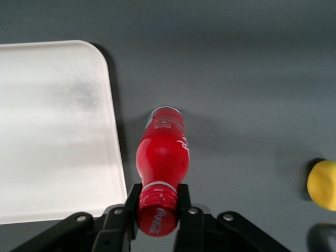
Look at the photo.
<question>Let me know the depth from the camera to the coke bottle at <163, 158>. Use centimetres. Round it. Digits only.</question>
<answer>16</answer>
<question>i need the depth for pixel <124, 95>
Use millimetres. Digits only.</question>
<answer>278</answer>
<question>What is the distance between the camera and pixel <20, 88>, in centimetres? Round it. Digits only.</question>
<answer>27</answer>
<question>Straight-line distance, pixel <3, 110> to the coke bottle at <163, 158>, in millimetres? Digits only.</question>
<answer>257</answer>
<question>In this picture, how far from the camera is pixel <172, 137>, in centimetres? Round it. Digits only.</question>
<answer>18</answer>
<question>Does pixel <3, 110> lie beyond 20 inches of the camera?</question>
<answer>No</answer>
